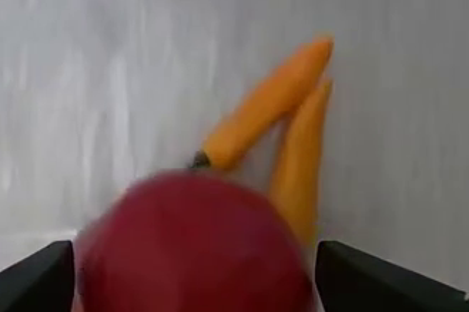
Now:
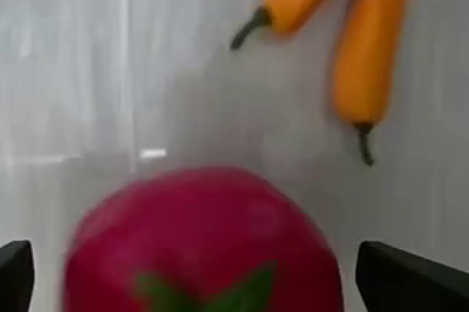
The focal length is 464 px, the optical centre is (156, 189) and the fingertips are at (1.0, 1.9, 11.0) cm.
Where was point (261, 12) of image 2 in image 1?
[200, 156]
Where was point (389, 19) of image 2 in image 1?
[309, 156]
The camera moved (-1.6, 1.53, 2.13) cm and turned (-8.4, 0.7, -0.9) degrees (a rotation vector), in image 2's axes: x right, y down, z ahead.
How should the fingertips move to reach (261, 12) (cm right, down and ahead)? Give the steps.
Same point in image 1: (200, 156)
Lens distortion: small
Without the rotation = (200, 156) rotated by (8.4, -0.7, 0.9) degrees = (196, 87)
Parallax in y = 87 - 12 = 75 px
Pixels from centre = 87 - 189 = -102 px
Depth = (focal length * move down - pixels from centre * move ahead) / parallax = (464 * 1.53 - (-102) * 2.13) / 75 = (709.92 - (-217.26)) / 75 = 927.18 / 75 = 12.4 cm
Right of the camera = (x - centre x) * depth / focal length = (261 - 156) * 12.4 / 464 = 2.8 cm
Down from the camera = (y - centre y) * depth / focal length = (12 - 189) * 12.4 / 464 = -4.7 cm
From the fingertips = (right, down, depth) - fingertips = (2.8, -4.7, 12.4) - (1.0, 1.9, 11.0) = (1.8, -6.6, 1.4) cm
Between the fingers? no
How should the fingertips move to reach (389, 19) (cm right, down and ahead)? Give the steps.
Same point in image 1: (309, 156)
Lens distortion: small
Without the rotation = (309, 156) rotated by (8.4, -0.7, 0.9) degrees = (307, 89)
Parallax in x = 307 - 389 = -82 px
Pixels from centre = 307 - 156 = 151 px
Depth = (focal length * move right - pixels from centre * move ahead) / parallax = (464 * (-1.6) - 151 * 2.13) / (-82) = (-742.4 - 321.63) / (-82) = -1064.03 / (-82) = 13.0 cm
Right of the camera = (x - centre x) * depth / focal length = (389 - 156) * 13.0 / 464 = 6.5 cm
Down from the camera = (y - centre y) * depth / focal length = (19 - 189) * 13.0 / 464 = -4.8 cm
From the fingertips = (right, down, depth) - fingertips = (6.5, -4.8, 13.0) - (1.0, 1.9, 11.0) = (5.5, -6.7, 2.0) cm
Between the fingers? no
